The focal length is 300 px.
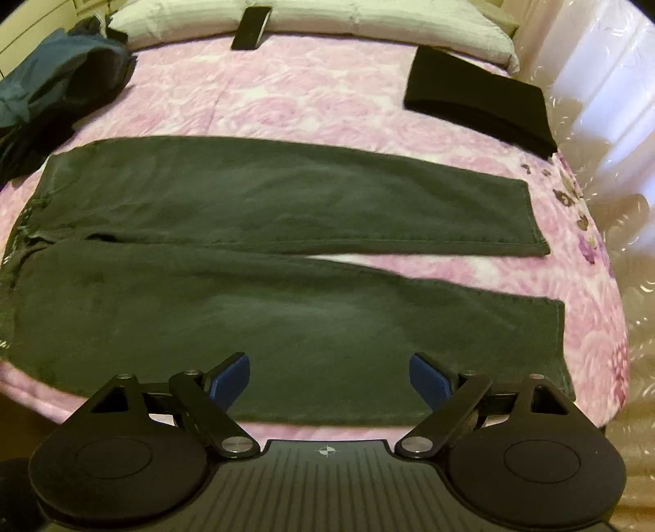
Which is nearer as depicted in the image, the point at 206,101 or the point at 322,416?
the point at 322,416

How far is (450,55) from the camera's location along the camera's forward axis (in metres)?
0.53

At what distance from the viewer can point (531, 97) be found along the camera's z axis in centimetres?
47.4

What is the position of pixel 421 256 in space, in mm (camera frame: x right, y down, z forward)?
(116, -35, 379)

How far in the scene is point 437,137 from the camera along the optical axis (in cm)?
48.2

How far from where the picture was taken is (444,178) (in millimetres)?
433

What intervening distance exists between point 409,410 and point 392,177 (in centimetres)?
31.9

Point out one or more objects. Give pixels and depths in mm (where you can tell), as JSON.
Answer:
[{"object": "curtain", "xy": [615, 122]}, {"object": "folded black garment", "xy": [478, 98], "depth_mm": 460}, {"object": "pillow", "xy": [369, 20]}]

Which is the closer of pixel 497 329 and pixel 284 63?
pixel 497 329

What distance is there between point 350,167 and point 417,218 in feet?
0.41

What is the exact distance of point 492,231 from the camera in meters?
0.40

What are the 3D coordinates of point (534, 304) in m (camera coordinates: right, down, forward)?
(0.283, 0.029, 0.354)

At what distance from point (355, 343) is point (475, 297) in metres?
0.17

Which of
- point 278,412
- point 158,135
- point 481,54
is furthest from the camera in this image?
point 481,54

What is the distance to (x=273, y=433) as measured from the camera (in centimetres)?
27.7

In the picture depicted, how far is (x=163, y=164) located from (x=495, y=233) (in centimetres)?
52.1

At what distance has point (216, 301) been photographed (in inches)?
12.66

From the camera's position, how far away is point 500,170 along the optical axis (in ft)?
1.51
